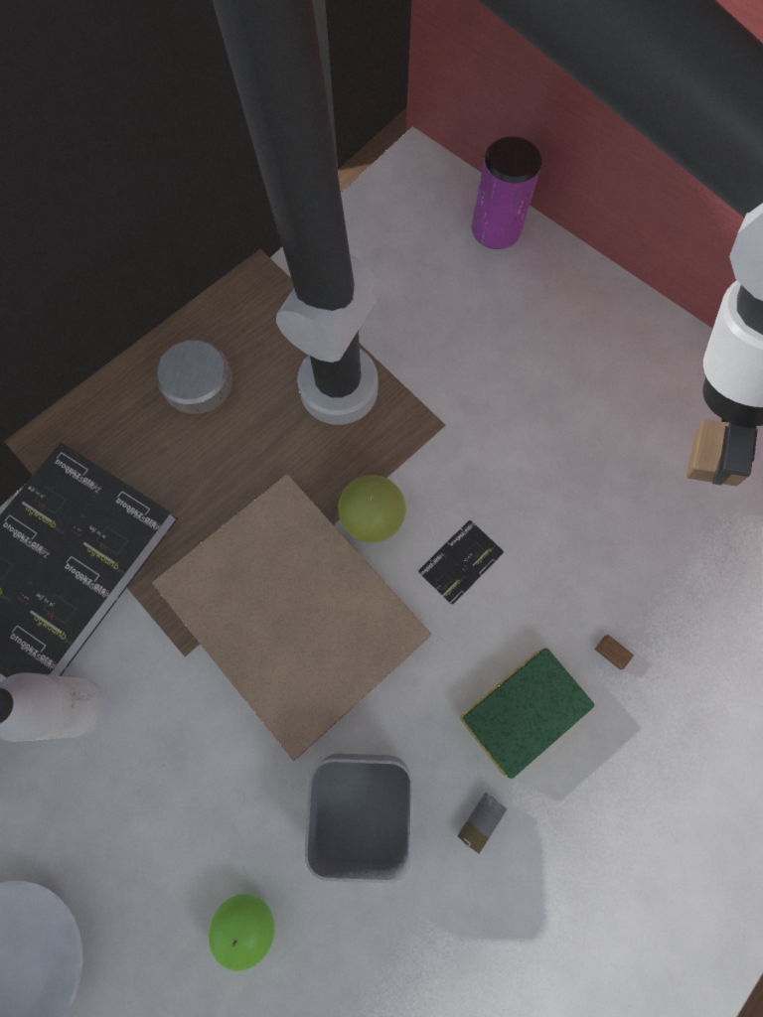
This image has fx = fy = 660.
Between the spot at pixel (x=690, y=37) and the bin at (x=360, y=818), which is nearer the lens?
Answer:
the spot at pixel (x=690, y=37)
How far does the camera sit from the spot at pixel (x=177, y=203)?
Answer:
45.3in
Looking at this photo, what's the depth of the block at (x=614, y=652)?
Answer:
27.6in
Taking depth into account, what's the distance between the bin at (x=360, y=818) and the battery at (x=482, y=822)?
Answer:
4.8in
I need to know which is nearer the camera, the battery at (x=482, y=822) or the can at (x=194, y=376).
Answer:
the battery
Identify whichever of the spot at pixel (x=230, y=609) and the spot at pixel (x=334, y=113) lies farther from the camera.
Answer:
the spot at pixel (x=334, y=113)
